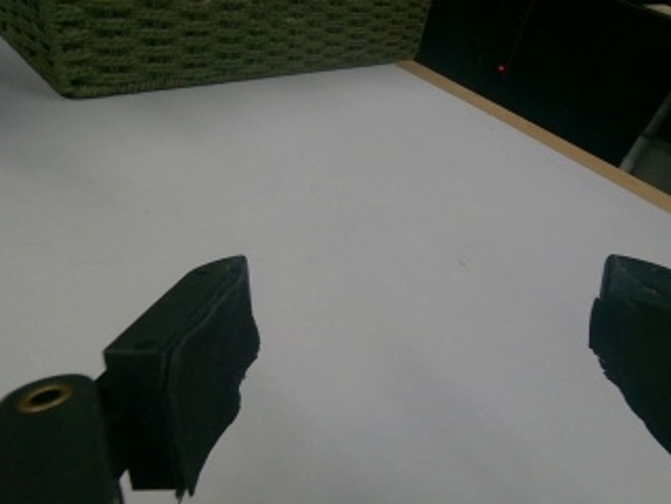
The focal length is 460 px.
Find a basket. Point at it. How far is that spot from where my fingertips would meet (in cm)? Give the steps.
Where the fingertips would meet: at (419, 278), depth ≈ 11.2 cm
Basket: at (103, 47), depth ≈ 29.8 cm
Forward = object depth - fingertip depth = 29.8 - 11.2 = 18.6 cm
Right of the fingertips ≈ -19.3 cm
Down from the fingertips ≈ -14.1 cm
Straight-line distance = √(forward² + right² + down²) = √(18.6² + (-19.3)² + (-14.1)²) = 30.3 cm
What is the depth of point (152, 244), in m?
0.22
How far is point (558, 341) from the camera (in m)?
0.24
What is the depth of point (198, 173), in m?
0.27
